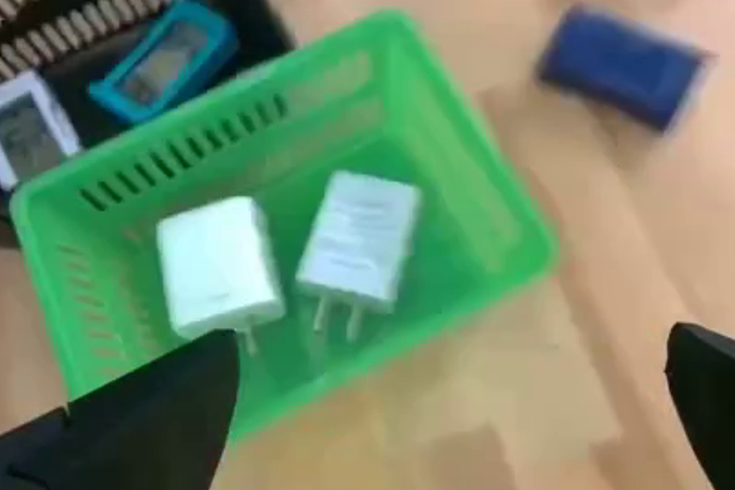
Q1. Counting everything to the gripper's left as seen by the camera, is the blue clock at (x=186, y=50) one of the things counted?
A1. Yes

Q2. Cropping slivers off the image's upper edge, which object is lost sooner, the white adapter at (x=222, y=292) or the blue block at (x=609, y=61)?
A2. The blue block

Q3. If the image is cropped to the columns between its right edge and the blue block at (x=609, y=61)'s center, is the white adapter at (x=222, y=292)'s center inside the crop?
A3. No

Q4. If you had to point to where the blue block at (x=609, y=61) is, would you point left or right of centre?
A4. Right

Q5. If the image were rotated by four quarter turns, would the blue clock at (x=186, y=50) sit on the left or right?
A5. Left

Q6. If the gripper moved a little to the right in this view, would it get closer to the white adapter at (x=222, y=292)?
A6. No

